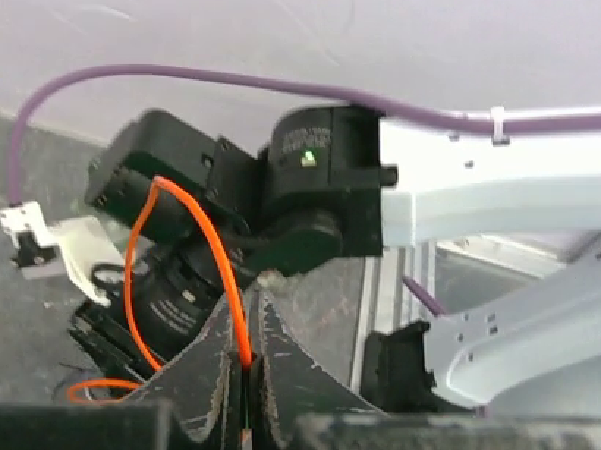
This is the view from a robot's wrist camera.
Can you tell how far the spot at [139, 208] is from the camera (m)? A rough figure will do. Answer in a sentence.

That's 0.31 m.

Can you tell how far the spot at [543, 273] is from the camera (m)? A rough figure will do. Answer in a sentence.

That's 0.77 m.

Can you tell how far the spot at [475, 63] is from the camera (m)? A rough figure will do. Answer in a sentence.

That's 0.62 m.

